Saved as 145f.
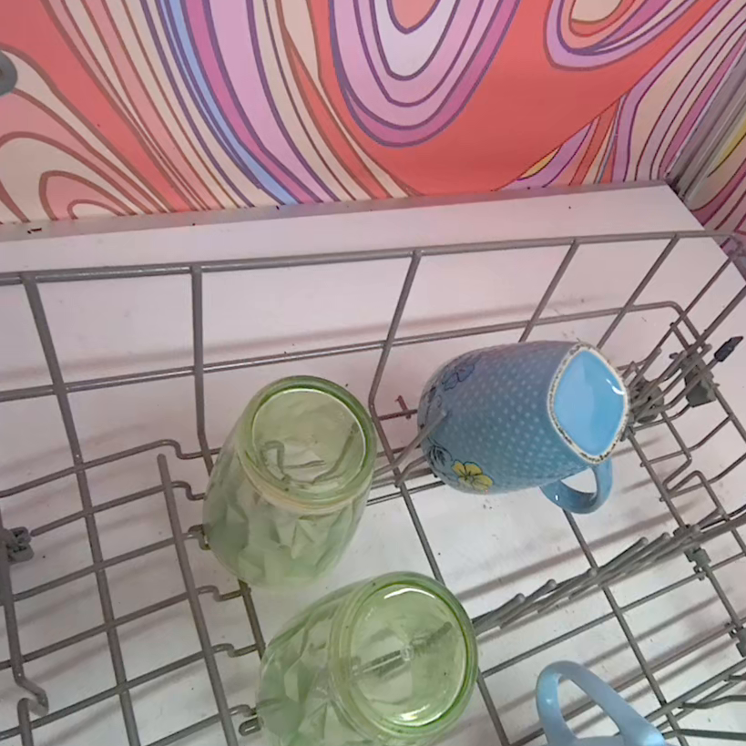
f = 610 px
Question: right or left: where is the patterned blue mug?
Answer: right

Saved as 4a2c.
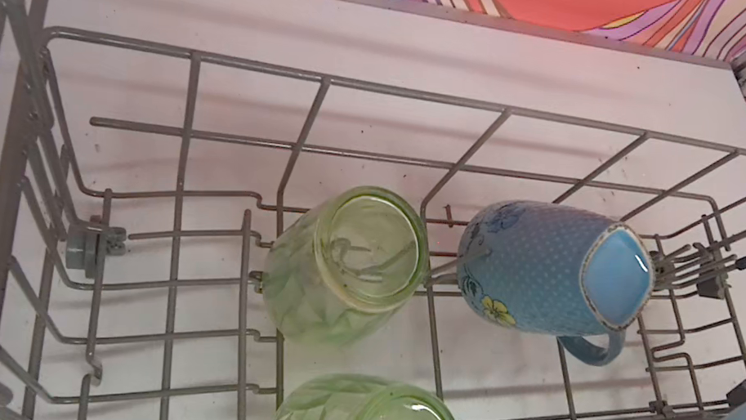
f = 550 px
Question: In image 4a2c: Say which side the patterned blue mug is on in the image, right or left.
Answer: right

